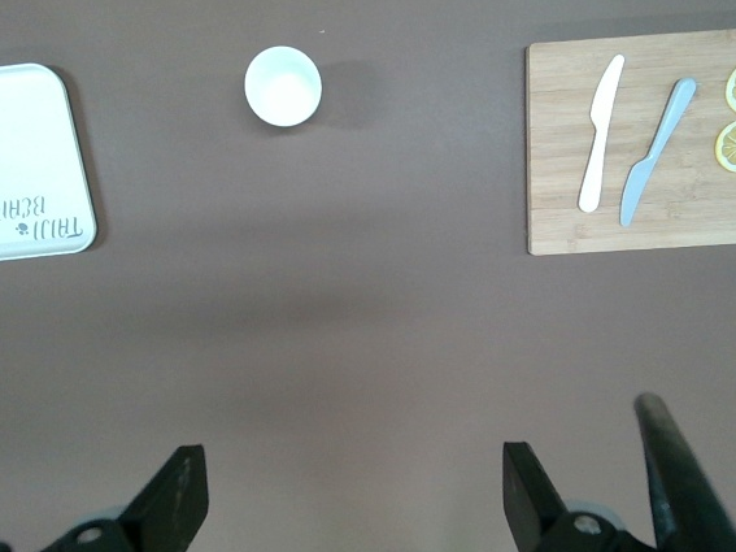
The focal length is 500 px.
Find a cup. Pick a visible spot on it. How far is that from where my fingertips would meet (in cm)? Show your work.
Where the fingertips would meet: pixel (354, 450), depth ~ 16.4 cm
Cup: pixel (282, 83), depth ~ 57.0 cm
Ahead = object depth - fingertip depth = 57.0 - 16.4 = 40.6 cm
Right of the fingertips ~ -10.9 cm
Down from the fingertips ~ -26.8 cm
Straight-line distance = sqrt(ahead**2 + right**2 + down**2) = sqrt(40.6**2 + (-10.9)**2 + (-26.8)**2) = 49.9 cm
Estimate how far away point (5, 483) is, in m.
0.687
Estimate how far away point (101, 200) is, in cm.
60.7
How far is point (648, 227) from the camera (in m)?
0.589
